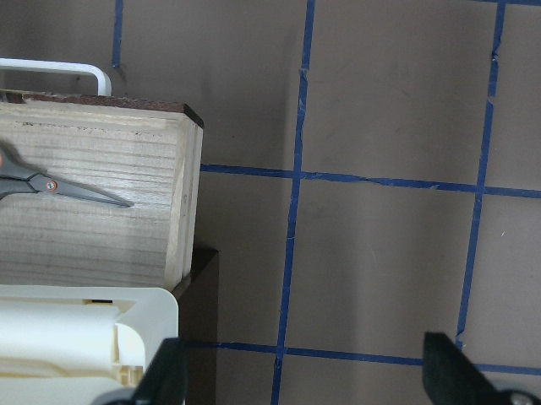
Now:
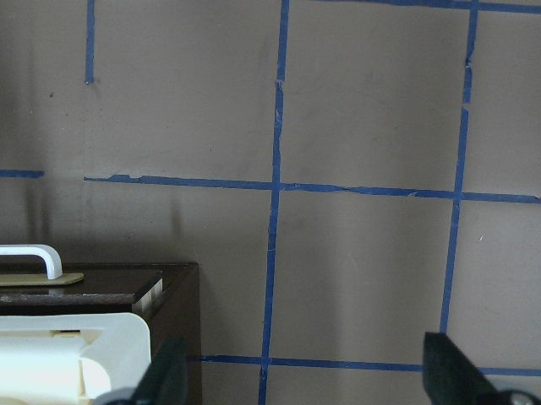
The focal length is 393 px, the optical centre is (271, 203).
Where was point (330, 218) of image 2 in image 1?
[351, 209]
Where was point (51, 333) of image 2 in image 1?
[83, 302]
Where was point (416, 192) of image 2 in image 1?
[438, 185]
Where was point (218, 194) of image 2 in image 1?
[239, 181]
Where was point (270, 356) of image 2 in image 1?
[286, 345]
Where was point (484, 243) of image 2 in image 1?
[505, 238]
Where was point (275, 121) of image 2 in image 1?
[298, 109]
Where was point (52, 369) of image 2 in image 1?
[86, 335]
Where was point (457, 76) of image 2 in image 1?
[483, 69]
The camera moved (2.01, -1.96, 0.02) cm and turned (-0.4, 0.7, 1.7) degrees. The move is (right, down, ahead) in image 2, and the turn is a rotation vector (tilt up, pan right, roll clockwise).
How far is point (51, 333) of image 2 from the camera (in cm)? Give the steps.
In image 1: (83, 302)
Lens distortion: small
Without the rotation = (83, 302) rotated by (0.4, -0.7, -1.7) degrees = (80, 305)
Shift in x = 80 − 51 = 29 px
Pixels from centre = 80 − 271 = -191 px
Depth = (focal length × move right − pixels from centre × move ahead) / shift = (393 × 2.01 − (-191) × 0.02) / 29 = (789.93 − (-3.82)) / 29 = 793.75 / 29 = 27.4 cm
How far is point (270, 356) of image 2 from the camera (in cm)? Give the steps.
In image 1: (286, 345)
Lens distortion: small
Without the rotation = (286, 345) rotated by (0.4, -0.7, -1.7) degrees = (285, 341)
Shift in x = 285 − 270 = 15 px
Pixels from centre = 285 − 271 = 14 px
Depth = (focal length × move right − pixels from centre × move ahead) / shift = (393 × 2.01 − 14 × 0.02) / 15 = (789.93 − 0.28) / 15 = 789.65 / 15 = 52.6 cm
